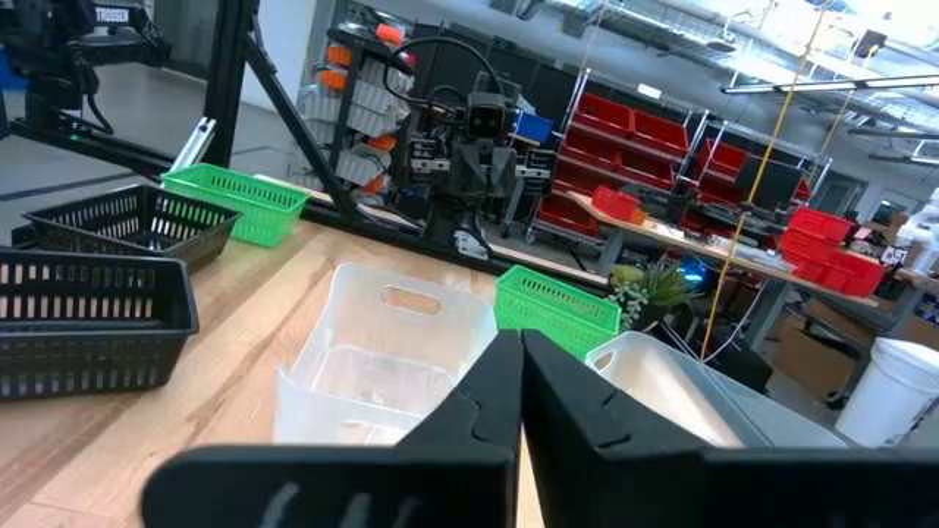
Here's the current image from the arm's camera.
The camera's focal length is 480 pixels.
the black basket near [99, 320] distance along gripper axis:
21.8 cm
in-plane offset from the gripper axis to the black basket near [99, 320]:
left 28.8 cm / down 10.6 cm
